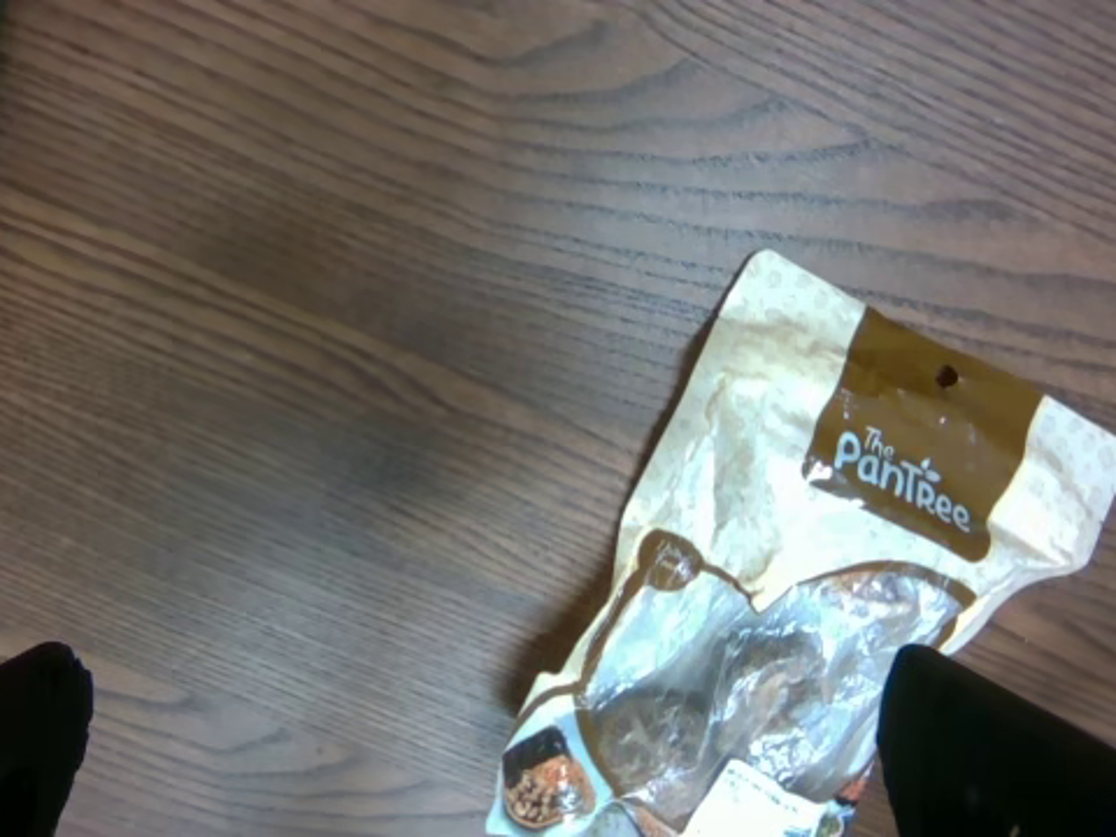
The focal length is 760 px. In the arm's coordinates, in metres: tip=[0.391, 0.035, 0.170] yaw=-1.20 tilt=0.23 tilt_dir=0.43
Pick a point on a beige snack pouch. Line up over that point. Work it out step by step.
Beige snack pouch: at (875, 487)
Spot straight below the gripper: (480, 406)
Error right in the image ≈ 0.128 m
Error up in the image ≈ -0.019 m
Image right, in the arm's axes = (cos(yaw), sin(yaw)) = (cos(-1.20), sin(-1.20)) = (0.362, -0.932)
Image up, in the arm's axes = (-sin(yaw), cos(yaw)) = (0.932, 0.362)
Move = error right × image right + error up × image up = 0.128 × (0.362, -0.932) + (-0.019) × (0.932, 0.362) = (0.029, -0.126) m
Goal = tip + move = (0.391, 0.035) + (0.029, -0.126) = (0.420, -0.091) m
Length of the move = √(0.029² + (-0.126)²) = 0.129 m
Already lined up (within 0.02 m)? 0.129 ≥ 0.02, so no
